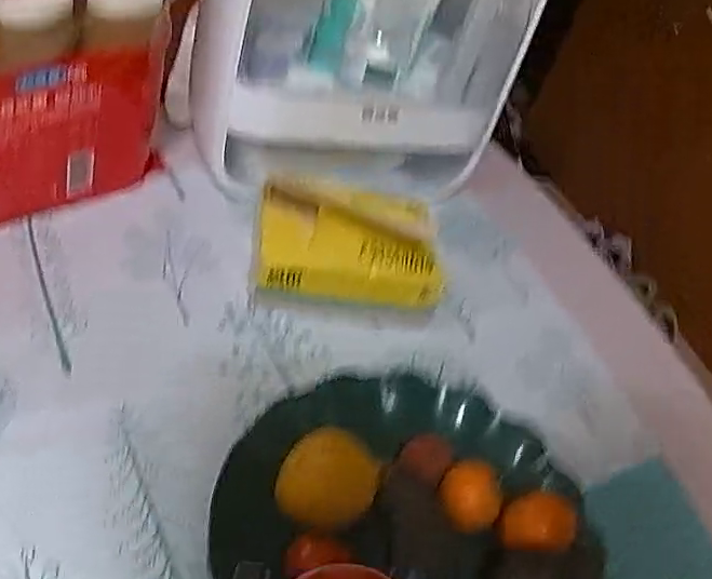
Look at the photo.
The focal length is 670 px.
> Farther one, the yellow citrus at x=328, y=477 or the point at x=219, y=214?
point at x=219, y=214
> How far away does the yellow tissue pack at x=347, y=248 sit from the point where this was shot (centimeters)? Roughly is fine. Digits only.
46
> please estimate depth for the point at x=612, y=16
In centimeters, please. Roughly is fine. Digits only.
190
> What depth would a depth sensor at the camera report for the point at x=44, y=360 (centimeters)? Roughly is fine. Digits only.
39
